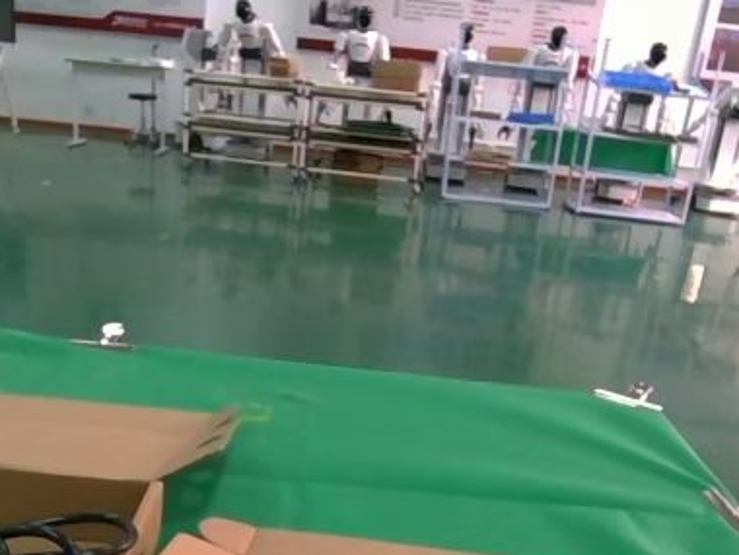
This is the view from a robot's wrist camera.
Not the pixel distance, the real one: how far is the spot at 162,137 from the spot at 352,24? Somewhere around 1.86 m.
Where along the depth axis is the spot at 162,137, counting from the camera? That's 6.63 m.
Compared with the spot at 352,24, is the spot at 693,341 farther from the camera? (Y/N) N
What distance is the spot at 440,92 from the camera at? Somewhere near 6.25 m.
How much distance separates the camera from the spot at 403,302? It's 3.90 m away.
